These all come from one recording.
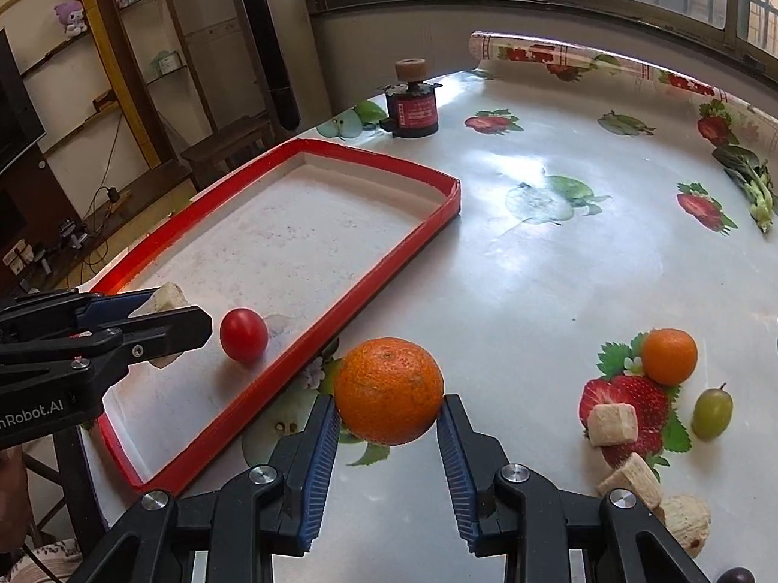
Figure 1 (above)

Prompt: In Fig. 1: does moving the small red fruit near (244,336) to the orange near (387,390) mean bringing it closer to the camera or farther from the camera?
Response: closer

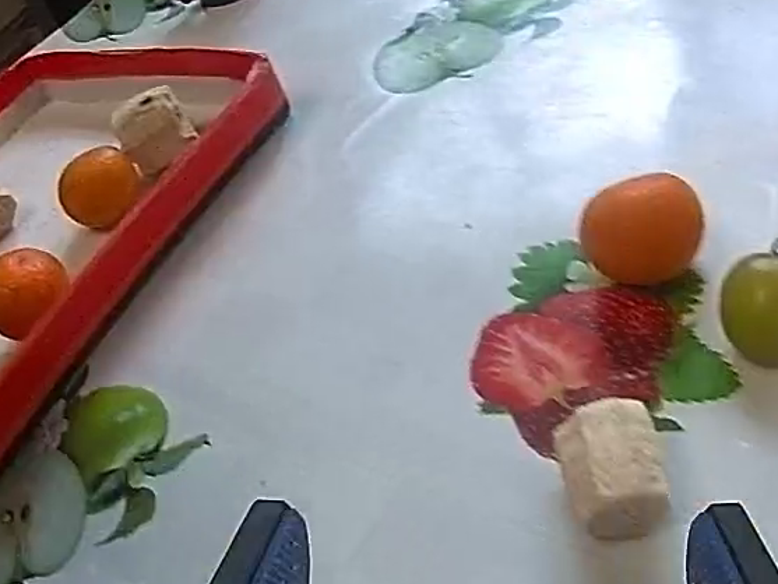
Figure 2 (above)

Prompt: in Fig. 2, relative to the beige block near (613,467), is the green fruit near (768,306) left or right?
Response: right

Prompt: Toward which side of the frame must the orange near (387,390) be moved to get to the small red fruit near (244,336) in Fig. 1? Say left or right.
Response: left

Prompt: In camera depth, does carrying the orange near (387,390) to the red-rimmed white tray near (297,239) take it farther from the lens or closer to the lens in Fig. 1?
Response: farther

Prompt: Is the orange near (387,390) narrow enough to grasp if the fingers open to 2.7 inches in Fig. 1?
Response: yes

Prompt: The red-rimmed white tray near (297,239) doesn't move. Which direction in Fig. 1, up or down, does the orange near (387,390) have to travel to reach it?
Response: up

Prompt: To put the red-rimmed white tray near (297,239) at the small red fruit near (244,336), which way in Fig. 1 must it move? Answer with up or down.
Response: down

